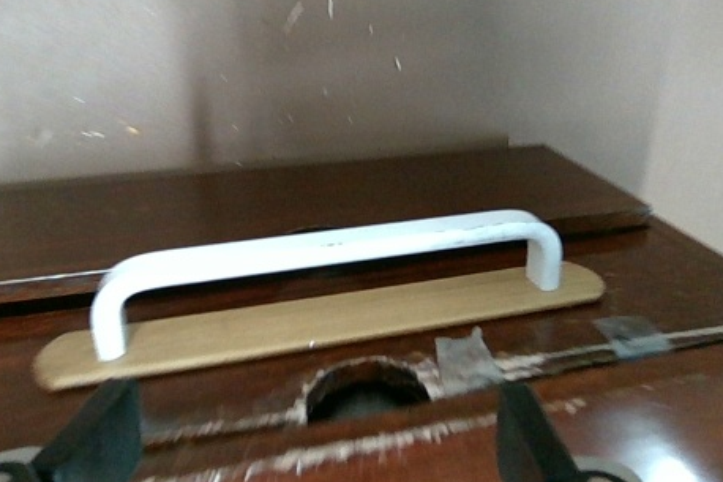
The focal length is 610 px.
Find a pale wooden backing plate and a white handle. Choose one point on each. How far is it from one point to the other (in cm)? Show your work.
Pale wooden backing plate: at (179, 343), depth ≈ 20.5 cm
White handle: at (158, 269), depth ≈ 19.2 cm
Offset in the image plane ≈ 2.6 cm
Depth offset = 20.5 − 19.2 = 1.3 cm
Distance = √(offset in the image plane² + depth offset²) = √(2.6² + 1.3²) = 2.9 cm
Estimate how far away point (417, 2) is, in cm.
34.0
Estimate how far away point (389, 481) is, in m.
0.181
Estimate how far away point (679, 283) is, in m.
0.242
